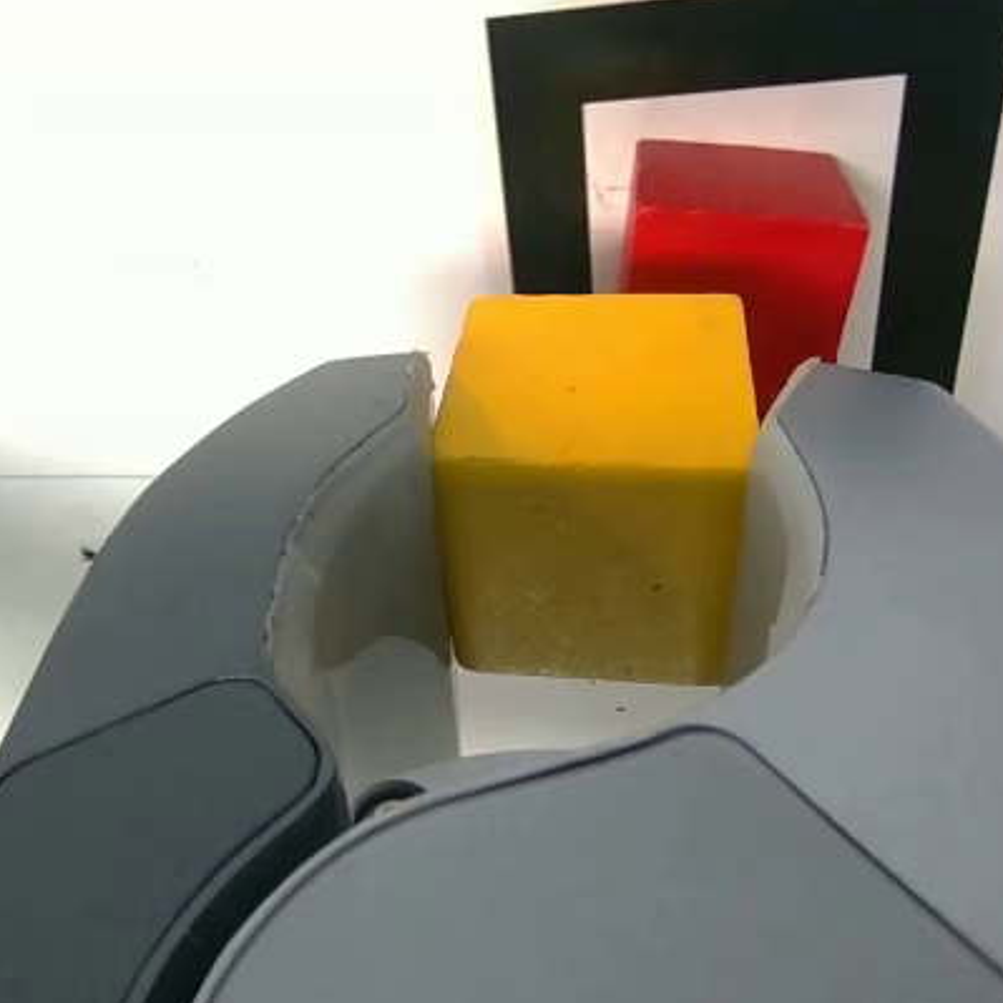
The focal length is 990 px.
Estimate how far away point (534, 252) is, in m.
0.22
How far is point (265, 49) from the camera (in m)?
0.20
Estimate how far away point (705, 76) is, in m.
0.19
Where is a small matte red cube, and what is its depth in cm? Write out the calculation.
Location: (762, 227)
Endpoints: (625, 266), (849, 291)
Size in pixels = sqrt((849 - 625)**2 + (291 - 266)**2) = 225 px
True size ~ 3.9 cm
Depth = focal length * true size / size in pixels = 990 * 3.9 / 225 = 17.2 cm
